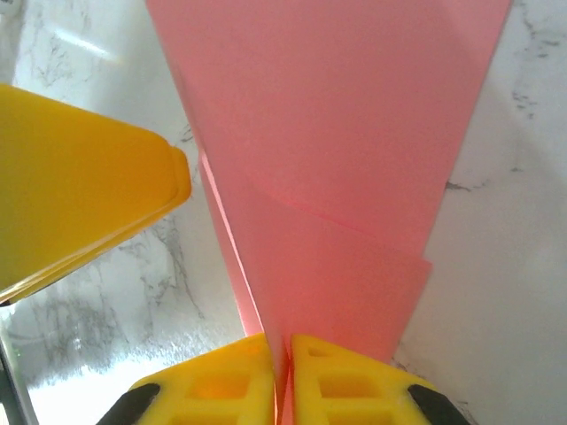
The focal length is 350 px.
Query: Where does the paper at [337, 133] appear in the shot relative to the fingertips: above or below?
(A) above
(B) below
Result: A
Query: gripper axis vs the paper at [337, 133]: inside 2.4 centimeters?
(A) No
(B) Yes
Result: A
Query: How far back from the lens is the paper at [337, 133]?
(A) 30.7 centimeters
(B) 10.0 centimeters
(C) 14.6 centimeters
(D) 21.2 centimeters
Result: B
